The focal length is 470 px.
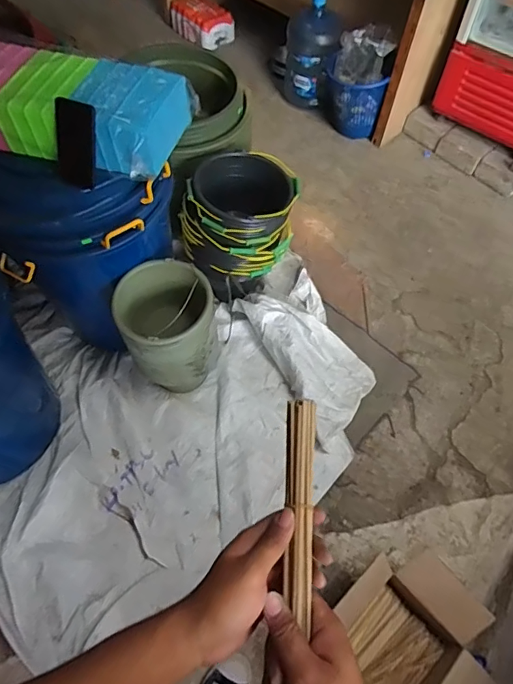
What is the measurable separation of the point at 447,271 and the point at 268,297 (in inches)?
27.65

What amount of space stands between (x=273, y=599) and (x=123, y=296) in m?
0.925

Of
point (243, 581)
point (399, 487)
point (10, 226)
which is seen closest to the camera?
point (243, 581)

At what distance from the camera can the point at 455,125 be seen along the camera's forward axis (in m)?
1.952

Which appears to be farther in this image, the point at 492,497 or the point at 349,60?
the point at 349,60

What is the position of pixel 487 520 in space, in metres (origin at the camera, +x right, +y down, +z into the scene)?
(0.641, 0.494, 1.313)

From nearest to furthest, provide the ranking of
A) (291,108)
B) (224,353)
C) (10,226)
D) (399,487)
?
1. (10,226)
2. (399,487)
3. (224,353)
4. (291,108)

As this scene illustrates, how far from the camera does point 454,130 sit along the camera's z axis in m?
1.951

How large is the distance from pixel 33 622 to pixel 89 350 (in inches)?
27.78

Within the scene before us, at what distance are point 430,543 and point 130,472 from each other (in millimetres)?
832

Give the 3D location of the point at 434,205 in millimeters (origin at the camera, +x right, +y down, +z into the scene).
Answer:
(720, -551, 1858)

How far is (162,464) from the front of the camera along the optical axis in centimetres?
131.7

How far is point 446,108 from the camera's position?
1910 mm

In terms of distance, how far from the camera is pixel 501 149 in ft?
6.111

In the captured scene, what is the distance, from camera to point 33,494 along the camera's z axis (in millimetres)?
1226

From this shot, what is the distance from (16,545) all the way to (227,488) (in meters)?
0.526

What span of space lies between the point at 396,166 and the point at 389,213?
28.6 centimetres

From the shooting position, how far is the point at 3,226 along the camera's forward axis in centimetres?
107.1

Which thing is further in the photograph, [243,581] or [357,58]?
[357,58]

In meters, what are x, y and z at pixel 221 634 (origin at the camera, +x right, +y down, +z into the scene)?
(-0.027, 0.225, 0.372)

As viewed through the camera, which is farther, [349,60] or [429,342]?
[349,60]

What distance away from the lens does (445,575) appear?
3.604 feet

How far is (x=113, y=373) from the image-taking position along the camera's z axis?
1.429 meters
